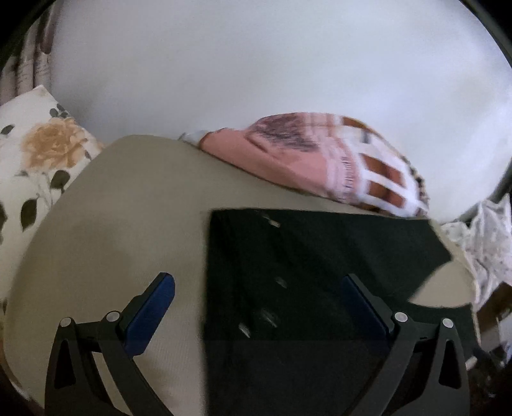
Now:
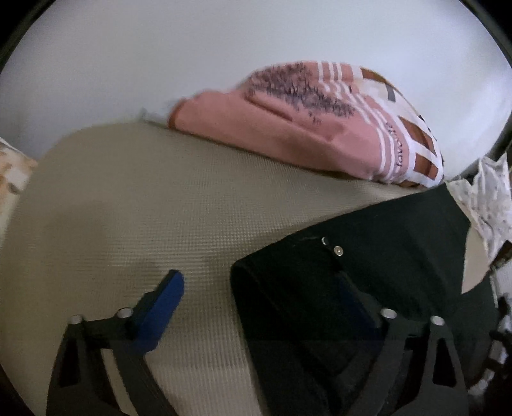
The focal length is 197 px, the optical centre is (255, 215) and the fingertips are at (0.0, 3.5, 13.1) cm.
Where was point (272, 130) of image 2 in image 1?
[255, 158]
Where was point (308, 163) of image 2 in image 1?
[277, 180]
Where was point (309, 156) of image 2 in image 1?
[276, 175]
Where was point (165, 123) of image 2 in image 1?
[196, 145]
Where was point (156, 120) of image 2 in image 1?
[191, 141]
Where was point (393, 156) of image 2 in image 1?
[341, 179]
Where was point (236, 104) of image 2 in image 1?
[238, 139]
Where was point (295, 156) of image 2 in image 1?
[268, 174]
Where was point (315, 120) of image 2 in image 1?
[282, 152]
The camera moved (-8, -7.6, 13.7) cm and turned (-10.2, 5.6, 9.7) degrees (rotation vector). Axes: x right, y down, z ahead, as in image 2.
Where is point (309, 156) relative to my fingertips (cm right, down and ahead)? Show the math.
Match in image 1: (276, 175)
Lens distortion: small
With the camera's turn undone = (276, 175) rotated by (10.2, -5.6, -9.7) degrees = (247, 136)
Disparity in x = 247 - 309 = -62 px
Pixels from centre = 247 - 255 = -8 px
Depth = (focal length * move right - pixels from centre * move ahead) / disparity = (197 * (-8) - (-8) * 13.7) / (-62) = (-1576 - (-109.6)) / (-62) = -1466.4 / (-62) = 23.7 cm
Right of the camera ≈ 6.9 cm
Down from the camera ≈ -7.5 cm
From the fingertips = (right, down, depth) - fingertips = (6.9, -7.5, 23.7) - (0.0, 3.5, 13.1) = (6.9, -11.0, 10.6) cm
Between the fingers? no
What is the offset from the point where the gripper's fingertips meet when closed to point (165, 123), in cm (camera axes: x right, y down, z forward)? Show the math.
Match in image 1: (196, 145)
Lens distortion: too large to triangulate
Estimated depth ≈ 23.7 cm
Right of the camera ≈ -12.8 cm
Down from the camera ≈ -13.1 cm
From the fingertips = (right, down, depth) - fingertips = (-12.8, -13.1, 23.7) - (0.0, 3.5, 13.1) = (-12.8, -16.6, 10.6) cm
Between the fingers? no
